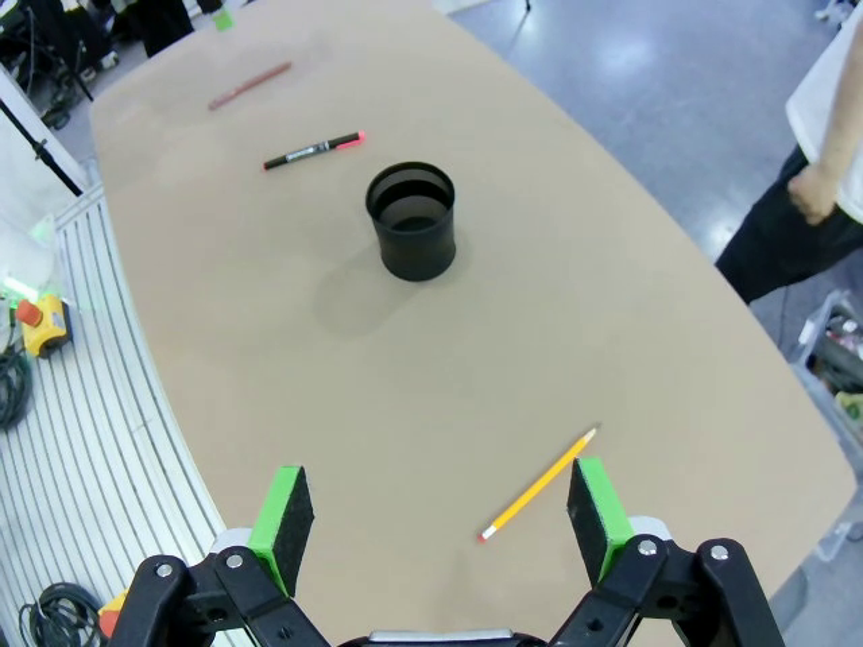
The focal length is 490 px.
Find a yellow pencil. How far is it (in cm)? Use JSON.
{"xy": [583, 444], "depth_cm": 44.5}
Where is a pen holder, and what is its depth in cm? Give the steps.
Pixel: (411, 194)
Edges: (409, 162), (411, 280)
Apparent size = sqrt((411 - 409)^2 + (280 - 162)^2) = 118 px
Physical size: about 12.2 cm
Distance from the camera = focal length * physical size / apparent size = 490 * 12.2 / 118 = 50.7 cm
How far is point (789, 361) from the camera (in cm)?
135.2
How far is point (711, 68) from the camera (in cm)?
191.3
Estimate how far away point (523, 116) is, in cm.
59.1
